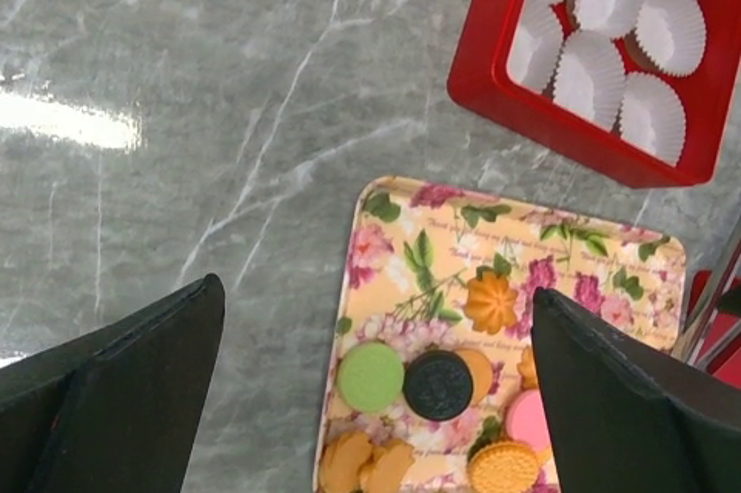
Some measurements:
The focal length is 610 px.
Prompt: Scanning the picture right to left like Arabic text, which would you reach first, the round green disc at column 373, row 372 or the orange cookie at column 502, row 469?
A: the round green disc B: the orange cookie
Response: B

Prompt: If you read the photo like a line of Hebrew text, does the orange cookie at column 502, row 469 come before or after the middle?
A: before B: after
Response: A

